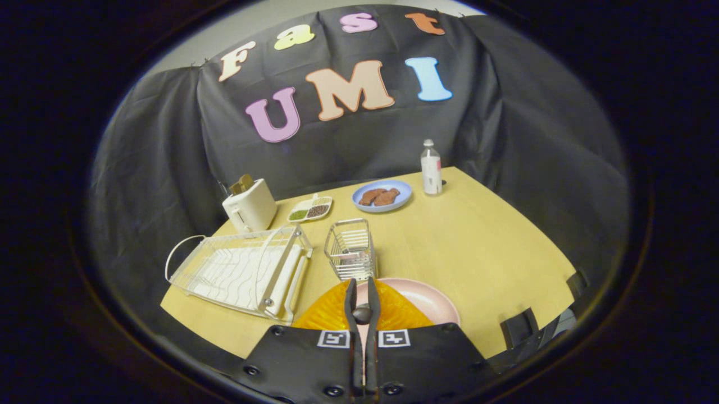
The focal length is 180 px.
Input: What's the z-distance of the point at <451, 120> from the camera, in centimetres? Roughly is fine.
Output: It's about 69cm away.
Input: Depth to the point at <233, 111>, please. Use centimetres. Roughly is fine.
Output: 68cm, roughly.
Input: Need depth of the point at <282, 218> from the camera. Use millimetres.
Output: 687mm, roughly.
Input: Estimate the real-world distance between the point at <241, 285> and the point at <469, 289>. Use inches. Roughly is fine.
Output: Around 20in.
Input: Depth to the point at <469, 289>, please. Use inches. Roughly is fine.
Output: I'd estimate 10in.
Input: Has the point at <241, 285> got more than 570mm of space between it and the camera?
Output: no
